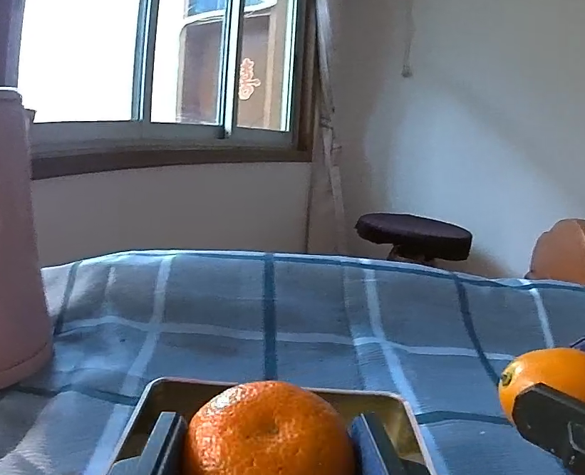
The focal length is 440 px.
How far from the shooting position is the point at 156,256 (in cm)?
43.7

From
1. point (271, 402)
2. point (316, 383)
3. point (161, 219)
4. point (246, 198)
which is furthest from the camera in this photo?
point (246, 198)

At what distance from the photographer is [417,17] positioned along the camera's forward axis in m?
2.376

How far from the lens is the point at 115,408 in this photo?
0.859 feet

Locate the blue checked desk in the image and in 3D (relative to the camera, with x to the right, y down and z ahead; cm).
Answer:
[261,311], at (-2.8, 6.8, 39.6)

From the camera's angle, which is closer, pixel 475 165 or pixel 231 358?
pixel 231 358

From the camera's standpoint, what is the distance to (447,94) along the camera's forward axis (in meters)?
2.399

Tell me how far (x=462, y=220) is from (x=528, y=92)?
34.77 inches

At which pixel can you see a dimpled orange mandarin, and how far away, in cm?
(268, 471), 8.8 cm

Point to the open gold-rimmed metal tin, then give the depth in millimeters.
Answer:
(409, 414), 218 millimeters

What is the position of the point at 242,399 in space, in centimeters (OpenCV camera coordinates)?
(-1.2, 4.0, 10.4)

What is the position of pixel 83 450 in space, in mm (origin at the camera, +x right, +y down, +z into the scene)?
(-125, 123, 216)

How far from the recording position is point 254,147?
200.1cm

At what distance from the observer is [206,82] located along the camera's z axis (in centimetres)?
178.9

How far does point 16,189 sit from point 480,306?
450mm

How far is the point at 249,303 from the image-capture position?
1.316 feet

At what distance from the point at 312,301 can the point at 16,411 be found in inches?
10.88

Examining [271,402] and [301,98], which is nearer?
[271,402]

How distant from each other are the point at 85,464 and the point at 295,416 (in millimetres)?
178

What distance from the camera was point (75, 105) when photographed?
1203 millimetres
